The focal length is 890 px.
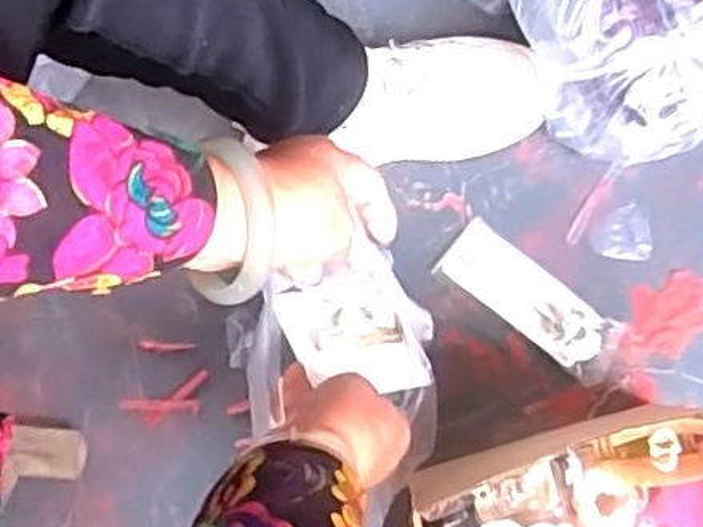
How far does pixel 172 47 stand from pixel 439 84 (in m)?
0.24

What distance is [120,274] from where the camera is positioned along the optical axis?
0.37 meters

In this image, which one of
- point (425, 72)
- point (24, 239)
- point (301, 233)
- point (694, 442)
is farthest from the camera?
point (425, 72)

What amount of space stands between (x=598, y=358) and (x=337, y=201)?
325 millimetres

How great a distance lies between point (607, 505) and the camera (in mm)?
534

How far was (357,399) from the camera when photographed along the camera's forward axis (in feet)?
1.55

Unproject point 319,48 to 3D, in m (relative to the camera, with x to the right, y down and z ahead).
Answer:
(-0.020, -0.134, 0.554)

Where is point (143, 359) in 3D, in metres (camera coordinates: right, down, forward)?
(-0.159, 0.074, 0.701)

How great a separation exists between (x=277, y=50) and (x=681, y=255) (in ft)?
1.16

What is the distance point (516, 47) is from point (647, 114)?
115 millimetres

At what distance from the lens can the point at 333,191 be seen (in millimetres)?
425

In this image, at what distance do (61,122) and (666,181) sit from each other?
1.645 feet

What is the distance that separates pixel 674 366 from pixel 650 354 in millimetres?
20

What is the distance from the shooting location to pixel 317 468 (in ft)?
1.32

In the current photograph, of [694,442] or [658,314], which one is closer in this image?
[694,442]

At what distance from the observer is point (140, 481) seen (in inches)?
27.42

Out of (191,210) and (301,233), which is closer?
(191,210)

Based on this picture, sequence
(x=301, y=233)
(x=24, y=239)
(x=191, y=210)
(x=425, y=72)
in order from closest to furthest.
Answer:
(x=24, y=239) < (x=191, y=210) < (x=301, y=233) < (x=425, y=72)

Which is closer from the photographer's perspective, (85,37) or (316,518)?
(316,518)

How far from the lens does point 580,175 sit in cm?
69.3

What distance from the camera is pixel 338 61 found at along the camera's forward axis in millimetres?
575

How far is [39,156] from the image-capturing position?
32.7cm

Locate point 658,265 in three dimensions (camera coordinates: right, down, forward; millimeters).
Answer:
(238, 1, 679)
